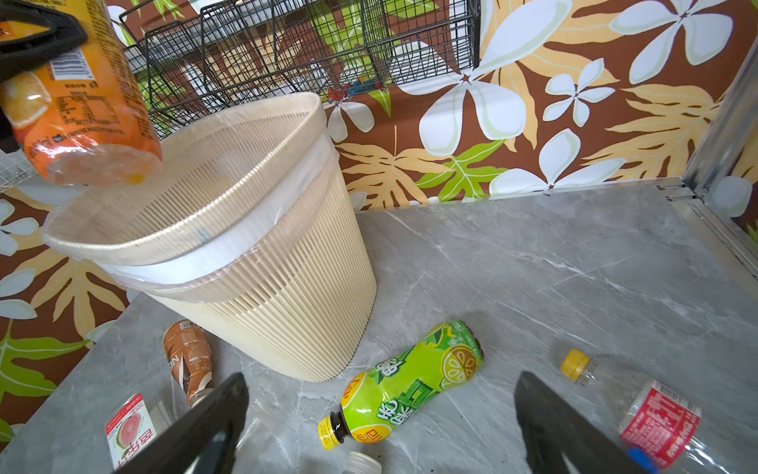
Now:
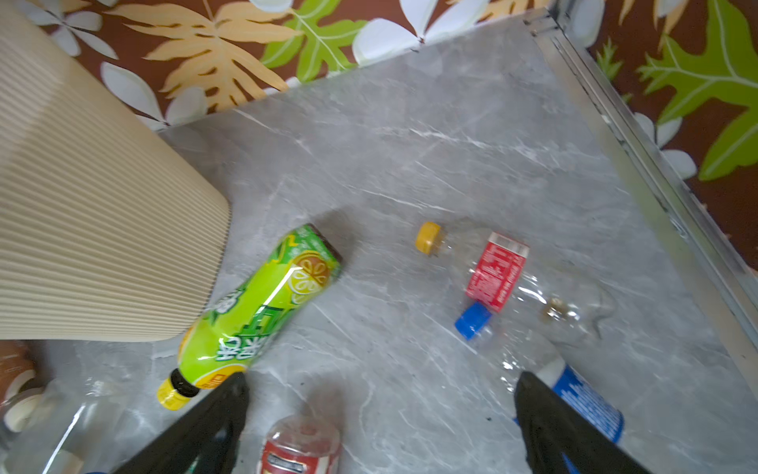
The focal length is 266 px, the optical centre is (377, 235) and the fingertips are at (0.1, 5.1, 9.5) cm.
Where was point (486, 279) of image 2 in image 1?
[652, 426]
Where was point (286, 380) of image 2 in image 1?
[416, 460]
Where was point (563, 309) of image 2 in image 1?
out of view
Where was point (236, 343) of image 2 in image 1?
[394, 407]
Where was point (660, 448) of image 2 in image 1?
out of view
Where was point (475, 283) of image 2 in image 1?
[637, 426]
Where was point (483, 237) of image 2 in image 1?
[639, 381]
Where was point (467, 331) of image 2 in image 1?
out of view
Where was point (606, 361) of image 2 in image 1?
out of view
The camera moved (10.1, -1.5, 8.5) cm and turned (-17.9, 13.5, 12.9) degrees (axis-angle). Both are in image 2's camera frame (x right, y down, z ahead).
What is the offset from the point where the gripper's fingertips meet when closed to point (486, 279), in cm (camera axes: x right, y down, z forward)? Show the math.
Same point in image 1: (652, 426)
Lens distortion: small
With the camera's turn undone = (652, 426) rotated by (17.9, -13.5, -12.9) degrees = (543, 260)
Shift in x = 543 - 486 = 57 px
Pixels from centre = 543 - 377 = 166 px
Depth = (focal length × move right - pixels from centre × move ahead) / shift = (266 × 10.1 - 166 × 8.5) / 57 = (2686.6 - 1411) / 57 = 1275.6 / 57 = 22.4 cm
Right of the camera ≈ 9.2 cm
Down from the camera ≈ 3.4 cm
From the fingertips = (right, down, depth) - fingertips = (9.2, 3.4, 22.4) - (0.1, 5.1, 9.5) = (9.1, -1.7, 12.9) cm
Would closing now pinch that exact spot? no
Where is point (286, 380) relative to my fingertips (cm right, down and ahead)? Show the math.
Same point in image 1: (416, 460)
Lens distortion: small
With the camera's turn undone = (416, 460) rotated by (17.9, -13.5, -12.9) degrees = (384, 337)
Shift in x = 384 - 286 = 98 px
Pixels from centre = 384 - 377 = 7 px
Depth = (focal length × move right - pixels from centre × move ahead) / shift = (266 × 10.1 - 7 × 8.5) / 98 = (2686.6 - 59.5) / 98 = 2627.1 / 98 = 26.8 cm
Right of the camera ≈ -9.2 cm
Down from the camera ≈ 13.6 cm
From the fingertips = (right, down, depth) - fingertips = (-9.2, 13.6, 26.8) - (0.1, 5.1, 9.5) = (-9.3, 8.5, 17.3) cm
Would closing now pinch that exact spot? no
